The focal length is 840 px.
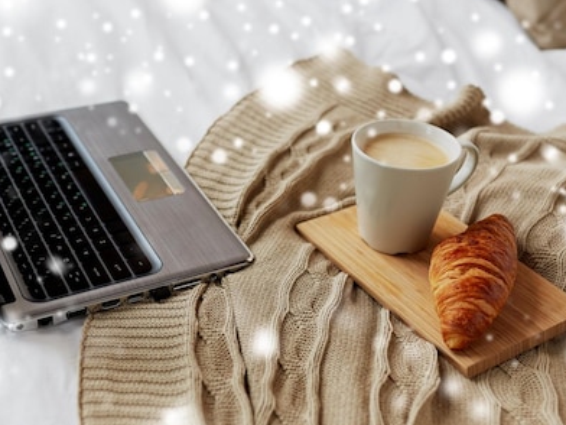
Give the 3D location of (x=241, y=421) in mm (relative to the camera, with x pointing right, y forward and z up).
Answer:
(-29, 593, -147)

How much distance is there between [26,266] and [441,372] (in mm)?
350

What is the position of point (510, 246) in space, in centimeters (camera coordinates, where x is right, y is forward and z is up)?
(19, 71, -3)

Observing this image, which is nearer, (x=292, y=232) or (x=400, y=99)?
(x=292, y=232)

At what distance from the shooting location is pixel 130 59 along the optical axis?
3.72 feet

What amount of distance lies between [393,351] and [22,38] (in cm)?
73

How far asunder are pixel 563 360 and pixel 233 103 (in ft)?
1.77

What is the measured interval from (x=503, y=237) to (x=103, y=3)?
2.51 feet

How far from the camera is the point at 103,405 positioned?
603 millimetres

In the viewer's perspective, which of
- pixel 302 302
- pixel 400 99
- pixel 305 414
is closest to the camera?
pixel 305 414

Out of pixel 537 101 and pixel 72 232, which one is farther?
pixel 537 101

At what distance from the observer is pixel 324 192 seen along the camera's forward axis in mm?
878

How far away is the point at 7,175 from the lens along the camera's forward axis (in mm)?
836

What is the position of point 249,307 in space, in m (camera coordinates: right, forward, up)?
(-0.03, 0.70, -0.08)

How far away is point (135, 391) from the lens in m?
0.62

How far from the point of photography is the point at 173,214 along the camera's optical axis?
2.65 feet

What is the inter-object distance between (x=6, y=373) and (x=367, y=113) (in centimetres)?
57

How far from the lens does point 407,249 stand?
756 millimetres

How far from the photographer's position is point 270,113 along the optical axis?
1016 mm

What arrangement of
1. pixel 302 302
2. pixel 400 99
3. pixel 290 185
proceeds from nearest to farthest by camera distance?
1. pixel 302 302
2. pixel 290 185
3. pixel 400 99

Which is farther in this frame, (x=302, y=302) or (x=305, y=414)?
(x=302, y=302)

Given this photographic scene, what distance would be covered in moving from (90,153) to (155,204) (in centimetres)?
13

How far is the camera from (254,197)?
86 centimetres
